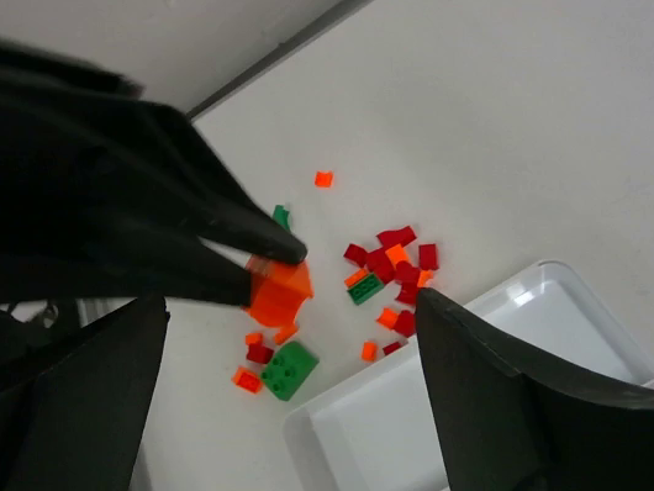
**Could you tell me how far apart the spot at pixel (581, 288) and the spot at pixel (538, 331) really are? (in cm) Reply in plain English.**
Straight-line distance, the spot at pixel (581, 288) to the spot at pixel (538, 331): 4.7 centimetres.

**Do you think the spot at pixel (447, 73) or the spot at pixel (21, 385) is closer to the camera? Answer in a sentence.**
Comparing how far the spot at pixel (447, 73) and the spot at pixel (21, 385) are from the camera, the nearer is the spot at pixel (21, 385).

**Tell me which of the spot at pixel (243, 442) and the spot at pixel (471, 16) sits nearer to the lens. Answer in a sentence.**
Of the spot at pixel (471, 16) and the spot at pixel (243, 442), the one nearer the lens is the spot at pixel (243, 442).

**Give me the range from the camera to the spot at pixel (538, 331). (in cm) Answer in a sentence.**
From the look of it, the spot at pixel (538, 331) is 39.4 centimetres from the camera.

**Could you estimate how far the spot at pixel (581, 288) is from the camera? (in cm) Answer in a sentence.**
The spot at pixel (581, 288) has a depth from the camera of 38.3 centimetres.

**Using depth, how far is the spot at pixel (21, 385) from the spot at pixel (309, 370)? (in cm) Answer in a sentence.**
The distance separating the spot at pixel (21, 385) and the spot at pixel (309, 370) is roughly 38.3 centimetres.

